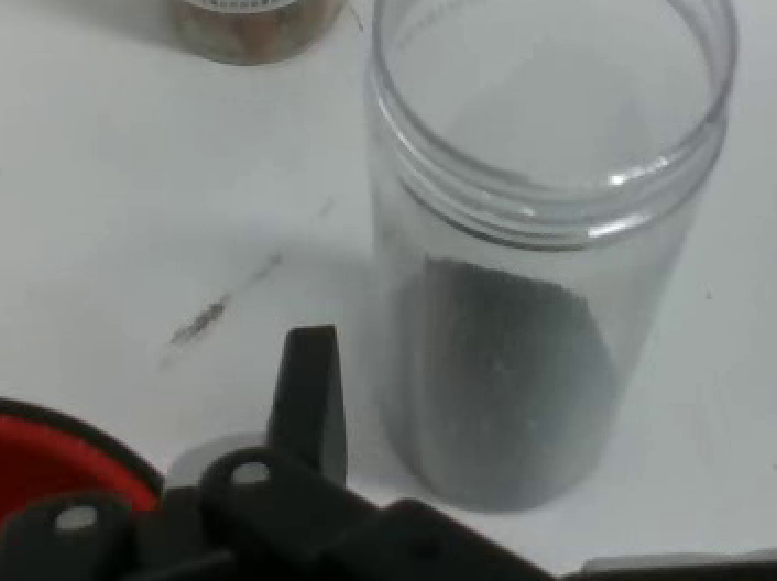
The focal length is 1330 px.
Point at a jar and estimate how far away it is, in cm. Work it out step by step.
Position in the image: (553, 56)
Opposite edges: (373, 183), (692, 216)
Span in the image = √((692 − 373)² + (216 − 183)²) = 321 px
Real span ≈ 5.6 cm
Distance = focal length × real span / span in the image = 1330 × 5.6 / 321 = 23.2 cm
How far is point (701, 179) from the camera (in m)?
0.224
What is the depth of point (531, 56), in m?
0.214
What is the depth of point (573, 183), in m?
0.206
